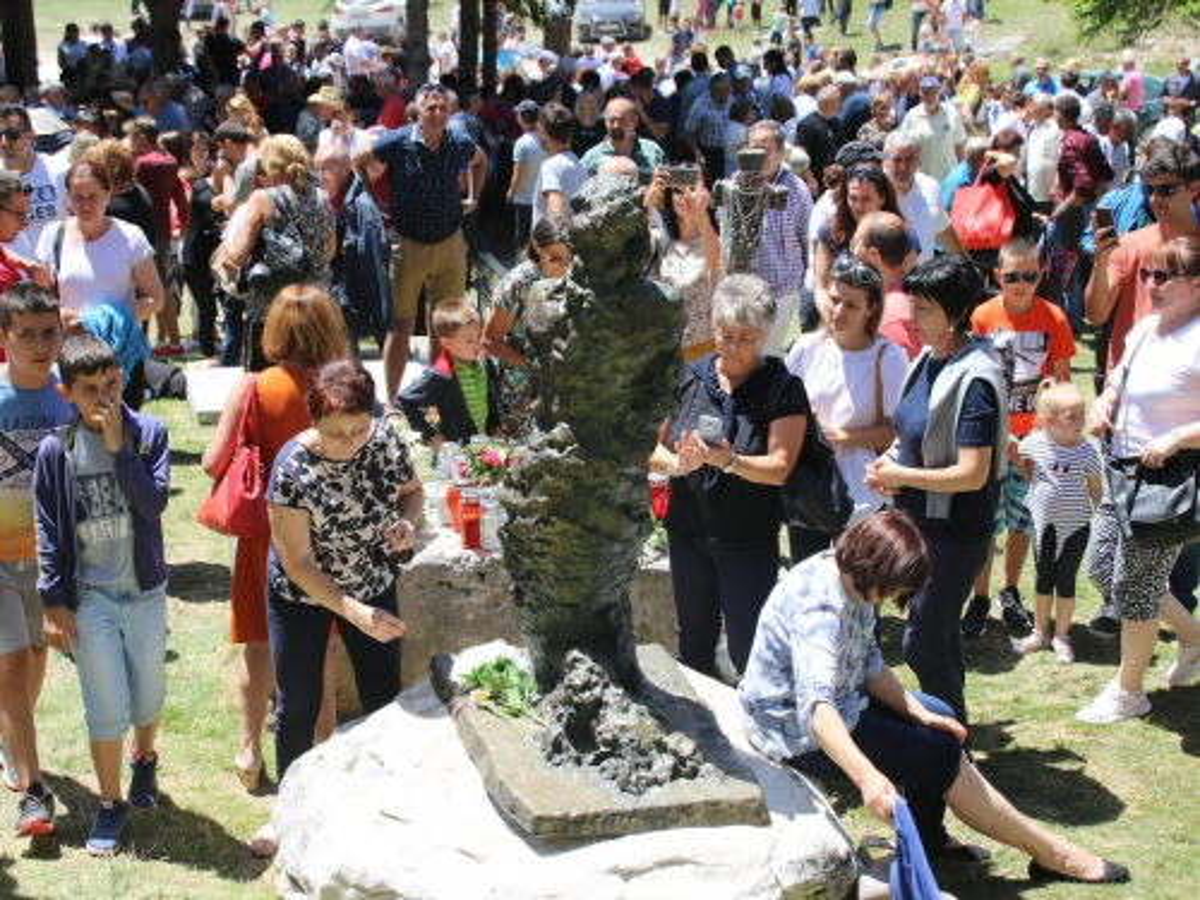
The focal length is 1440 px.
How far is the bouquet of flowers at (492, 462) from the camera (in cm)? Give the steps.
Edges: (462, 448), (524, 448)
True size: about 27.7 cm
Apparent size = 524 - 462 = 62 px
Distance = focal length * true size / apparent size = 1440 * 27.7 / 62 = 643.4 cm
